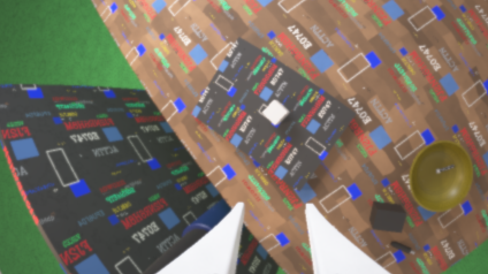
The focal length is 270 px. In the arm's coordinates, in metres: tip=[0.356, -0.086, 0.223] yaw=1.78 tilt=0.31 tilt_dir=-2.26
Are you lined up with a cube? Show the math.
Cube: pixel (275, 112)
Going straight down, the gripper lands at: (311, 146)
Gap right in the image ~ -0.052 m
Gap up in the image ~ 0.051 m
Image right, in the arm's axes = (cos(yaw), sin(yaw)) = (cos(1.78), sin(1.78)) = (-0.208, 0.978)
Image up, in the arm's axes = (-sin(yaw), cos(yaw)) = (-0.978, -0.208)
Move = gap right * image right + gap up * image up = -0.052 * (-0.208, 0.978) + 0.051 * (-0.978, -0.208) = (-0.039, -0.061) m
New position = tip + move = (0.356, -0.086) + (-0.039, -0.061) = (0.317, -0.147) m
Length of the move = sqrt((-0.039)**2 + (-0.061)**2) = 0.072 m
Lined up (within 0.02 m)? 0.072 >= 0.02, so no
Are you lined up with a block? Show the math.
Block: pixel (387, 217)
Going straight down, the gripper lands at: (311, 146)
Gap right in the image ~ 0.123 m
Gap up in the image ~ -0.097 m
Image right, in the arm's axes = (cos(yaw), sin(yaw)) = (cos(1.78), sin(1.78)) = (-0.208, 0.978)
Image up, in the arm's axes = (-sin(yaw), cos(yaw)) = (-0.978, -0.208)
Move = gap right * image right + gap up * image up = 0.123 * (-0.208, 0.978) + (-0.097) * (-0.978, -0.208) = (0.069, 0.140) m
New position = tip + move = (0.356, -0.086) + (0.069, 0.140) = (0.425, 0.054) m
Length of the move = sqrt(0.069**2 + 0.140**2) = 0.156 m
Lined up (within 0.02 m)? 0.156 >= 0.02, so no
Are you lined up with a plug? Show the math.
Plug: pixel (402, 248)
Going straight down, the gripper lands at: (311, 146)
Gap right in the image ~ 0.166 m
Gap up in the image ~ -0.165 m
Image right, in the arm's axes = (cos(yaw), sin(yaw)) = (cos(1.78), sin(1.78)) = (-0.208, 0.978)
Image up, in the arm's axes = (-sin(yaw), cos(yaw)) = (-0.978, -0.208)
Move = gap right * image right + gap up * image up = 0.166 * (-0.208, 0.978) + (-0.165) * (-0.978, -0.208) = (0.127, 0.197) m
New position = tip + move = (0.356, -0.086) + (0.127, 0.197) = (0.483, 0.111) m
Length of the move = sqrt(0.127**2 + 0.197**2) = 0.234 m
Lined up (within 0.02 m)? 0.234 >= 0.02, so no
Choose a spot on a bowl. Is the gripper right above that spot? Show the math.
Bowl: pixel (444, 182)
Going straight down, the gripper lands at: (311, 146)
Gap right in the image ~ 0.227 m
Gap up in the image ~ -0.047 m
Image right, in the arm's axes = (cos(yaw), sin(yaw)) = (cos(1.78), sin(1.78)) = (-0.208, 0.978)
Image up, in the arm's axes = (-sin(yaw), cos(yaw)) = (-0.978, -0.208)
Move = gap right * image right + gap up * image up = 0.227 * (-0.208, 0.978) + (-0.047) * (-0.978, -0.208) = (-0.001, 0.232) m
New position = tip + move = (0.356, -0.086) + (-0.001, 0.232) = (0.355, 0.146) m
Length of the move = sqrt((-0.001)**2 + 0.232**2) = 0.232 m
Lined up (within 0.02 m)? 0.232 >= 0.02, so no
